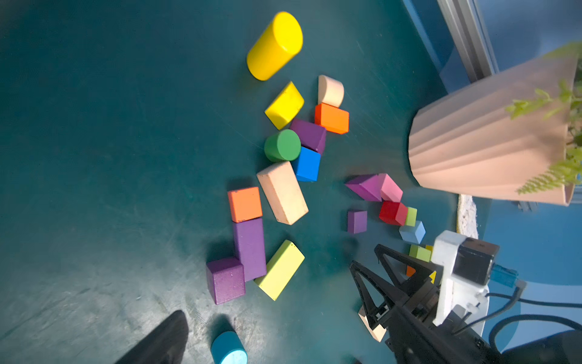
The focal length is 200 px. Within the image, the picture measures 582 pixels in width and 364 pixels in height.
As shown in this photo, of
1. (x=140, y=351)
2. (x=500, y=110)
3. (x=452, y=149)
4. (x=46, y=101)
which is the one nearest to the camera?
(x=140, y=351)

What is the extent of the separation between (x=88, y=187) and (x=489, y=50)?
1.746 ft

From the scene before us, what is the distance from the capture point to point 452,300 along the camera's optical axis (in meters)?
0.218

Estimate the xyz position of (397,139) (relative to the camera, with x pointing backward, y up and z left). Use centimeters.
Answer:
(-36.6, 9.8, -20.0)

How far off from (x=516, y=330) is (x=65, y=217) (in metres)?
0.977

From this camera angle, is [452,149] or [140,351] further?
[452,149]

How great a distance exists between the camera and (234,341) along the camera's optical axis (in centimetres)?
20.9

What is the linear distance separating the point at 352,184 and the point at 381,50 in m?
0.212

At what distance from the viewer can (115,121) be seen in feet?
0.528

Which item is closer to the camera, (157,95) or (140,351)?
(140,351)

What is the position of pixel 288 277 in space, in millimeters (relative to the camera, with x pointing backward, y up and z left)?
(-243, -88, -2)

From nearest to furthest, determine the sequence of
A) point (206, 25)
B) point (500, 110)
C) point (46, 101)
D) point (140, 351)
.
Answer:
point (140, 351), point (46, 101), point (206, 25), point (500, 110)

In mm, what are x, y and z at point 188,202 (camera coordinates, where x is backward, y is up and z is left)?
(-193, -4, 93)

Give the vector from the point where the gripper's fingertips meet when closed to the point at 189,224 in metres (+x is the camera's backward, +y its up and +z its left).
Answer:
(-0.100, 0.026, 0.093)

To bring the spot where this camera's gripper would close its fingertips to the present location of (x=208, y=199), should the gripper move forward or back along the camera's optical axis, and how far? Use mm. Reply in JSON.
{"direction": "forward", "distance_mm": 107}

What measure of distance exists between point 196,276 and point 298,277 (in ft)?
0.417

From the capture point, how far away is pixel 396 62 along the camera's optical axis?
347mm

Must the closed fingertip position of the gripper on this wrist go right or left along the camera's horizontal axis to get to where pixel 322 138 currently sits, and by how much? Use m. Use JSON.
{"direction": "right", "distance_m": 0.041}

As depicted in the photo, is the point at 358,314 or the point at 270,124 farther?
the point at 358,314

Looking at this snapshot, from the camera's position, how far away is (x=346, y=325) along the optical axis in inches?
12.94

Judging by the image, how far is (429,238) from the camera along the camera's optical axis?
1.517 ft

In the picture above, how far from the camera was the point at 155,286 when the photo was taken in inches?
7.24

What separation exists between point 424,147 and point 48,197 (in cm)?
46.1

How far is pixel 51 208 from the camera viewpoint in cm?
14.6

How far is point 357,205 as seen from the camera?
322mm

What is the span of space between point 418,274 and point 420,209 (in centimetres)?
19.9

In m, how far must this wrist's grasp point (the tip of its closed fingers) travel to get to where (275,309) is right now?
0.178
